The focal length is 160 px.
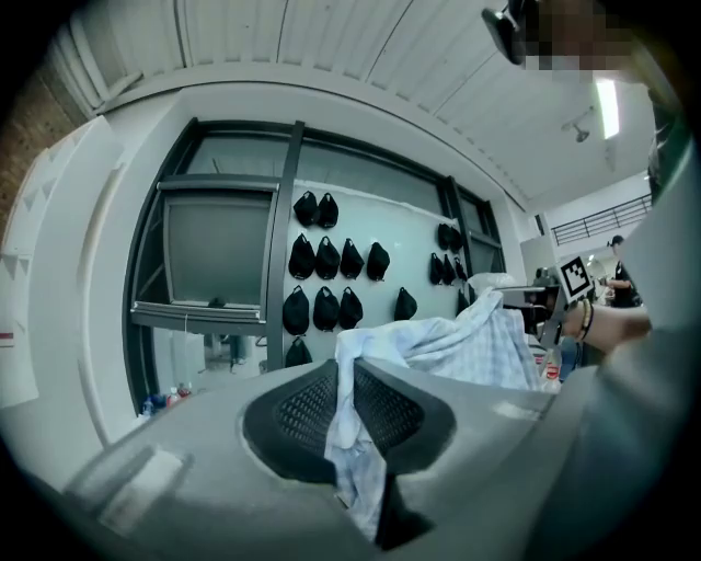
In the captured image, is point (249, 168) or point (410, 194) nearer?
point (249, 168)

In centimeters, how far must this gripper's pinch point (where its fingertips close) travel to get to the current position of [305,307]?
81.2

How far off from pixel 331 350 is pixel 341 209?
0.951m

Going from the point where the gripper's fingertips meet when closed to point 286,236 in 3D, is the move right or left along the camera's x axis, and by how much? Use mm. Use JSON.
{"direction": "left", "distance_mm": 334}

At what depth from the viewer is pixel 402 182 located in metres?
1.505

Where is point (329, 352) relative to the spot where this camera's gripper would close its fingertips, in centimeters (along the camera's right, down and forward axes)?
(-10.9, 40.5, 84.4)

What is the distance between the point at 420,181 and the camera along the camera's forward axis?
1.602 m

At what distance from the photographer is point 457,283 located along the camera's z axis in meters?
1.405

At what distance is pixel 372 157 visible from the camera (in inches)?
53.95

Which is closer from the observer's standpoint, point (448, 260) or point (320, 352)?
point (320, 352)

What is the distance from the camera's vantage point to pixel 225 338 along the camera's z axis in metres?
0.767

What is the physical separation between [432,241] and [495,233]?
4.697 ft

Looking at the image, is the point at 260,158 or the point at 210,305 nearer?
the point at 210,305

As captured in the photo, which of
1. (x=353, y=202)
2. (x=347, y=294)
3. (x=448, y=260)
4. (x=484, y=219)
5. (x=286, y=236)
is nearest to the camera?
(x=286, y=236)

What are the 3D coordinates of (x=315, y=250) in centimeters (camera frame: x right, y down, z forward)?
(-18.7, -16.8, 102.3)

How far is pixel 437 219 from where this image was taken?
147.1 cm

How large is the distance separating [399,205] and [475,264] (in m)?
1.143

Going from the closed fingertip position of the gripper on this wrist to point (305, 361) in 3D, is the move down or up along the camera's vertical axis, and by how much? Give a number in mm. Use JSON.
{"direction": "down", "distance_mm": 403}

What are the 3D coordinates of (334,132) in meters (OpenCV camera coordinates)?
(-0.096, -1.262, 1.169)

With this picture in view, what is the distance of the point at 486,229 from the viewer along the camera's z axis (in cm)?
191.3

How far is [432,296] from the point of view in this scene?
1272mm

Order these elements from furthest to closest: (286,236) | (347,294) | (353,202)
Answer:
(353,202)
(347,294)
(286,236)

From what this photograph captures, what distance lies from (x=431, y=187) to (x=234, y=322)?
7.188 ft

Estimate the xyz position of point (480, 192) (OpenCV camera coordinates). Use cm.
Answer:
(185.5, -117.1, 176.9)

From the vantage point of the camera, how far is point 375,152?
4.432 ft

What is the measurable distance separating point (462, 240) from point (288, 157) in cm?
173.8

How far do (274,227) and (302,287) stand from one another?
1.255ft
